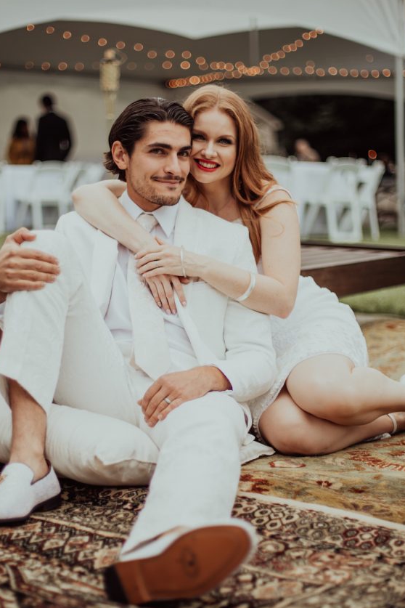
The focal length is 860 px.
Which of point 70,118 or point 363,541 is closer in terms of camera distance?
point 363,541

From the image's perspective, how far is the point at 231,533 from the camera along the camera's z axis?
1559mm

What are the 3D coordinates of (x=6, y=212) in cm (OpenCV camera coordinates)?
(-246, -115, 1072)

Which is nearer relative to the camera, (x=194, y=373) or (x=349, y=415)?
(x=194, y=373)

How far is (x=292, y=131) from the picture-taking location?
23410mm

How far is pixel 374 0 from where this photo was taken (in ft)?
26.2

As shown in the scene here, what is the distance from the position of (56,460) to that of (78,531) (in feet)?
0.79

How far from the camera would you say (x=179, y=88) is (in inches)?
661

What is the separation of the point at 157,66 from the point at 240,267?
13.5 metres

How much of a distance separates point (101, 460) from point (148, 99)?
1.08m

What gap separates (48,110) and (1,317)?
31.2 feet

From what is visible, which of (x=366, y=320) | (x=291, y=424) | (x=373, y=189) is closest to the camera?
(x=291, y=424)

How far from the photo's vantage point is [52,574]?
1.83 metres

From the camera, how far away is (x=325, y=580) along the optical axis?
1.80 m

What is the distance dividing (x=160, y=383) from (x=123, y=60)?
42.9 ft

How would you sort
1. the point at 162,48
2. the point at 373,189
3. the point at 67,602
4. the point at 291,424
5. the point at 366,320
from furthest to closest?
the point at 162,48
the point at 373,189
the point at 366,320
the point at 291,424
the point at 67,602

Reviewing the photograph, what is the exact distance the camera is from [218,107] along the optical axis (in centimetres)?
271

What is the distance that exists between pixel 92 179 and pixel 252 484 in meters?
8.47

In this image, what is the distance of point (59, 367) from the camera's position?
7.41 ft

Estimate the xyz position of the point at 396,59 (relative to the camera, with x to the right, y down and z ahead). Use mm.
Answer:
(2902, -3646, 12901)

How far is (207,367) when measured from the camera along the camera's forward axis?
7.63 feet

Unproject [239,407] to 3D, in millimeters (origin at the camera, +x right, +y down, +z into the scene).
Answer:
(98, 271, 2255)

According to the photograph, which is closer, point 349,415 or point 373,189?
point 349,415
